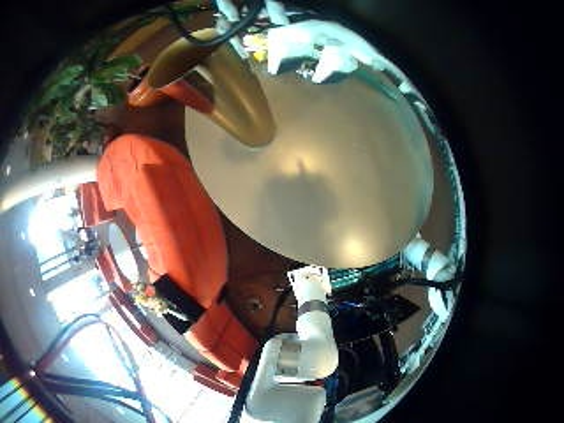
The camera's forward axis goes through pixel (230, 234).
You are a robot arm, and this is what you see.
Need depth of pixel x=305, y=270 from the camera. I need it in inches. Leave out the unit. 15.6
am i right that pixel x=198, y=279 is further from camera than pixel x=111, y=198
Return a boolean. False
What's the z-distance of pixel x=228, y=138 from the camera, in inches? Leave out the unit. 12.4
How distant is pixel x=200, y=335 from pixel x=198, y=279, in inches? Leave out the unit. 26.9
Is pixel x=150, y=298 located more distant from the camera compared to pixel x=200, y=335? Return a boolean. False
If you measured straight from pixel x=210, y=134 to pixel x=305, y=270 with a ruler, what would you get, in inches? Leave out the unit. 20.6
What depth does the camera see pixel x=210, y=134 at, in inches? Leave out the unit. 13.0
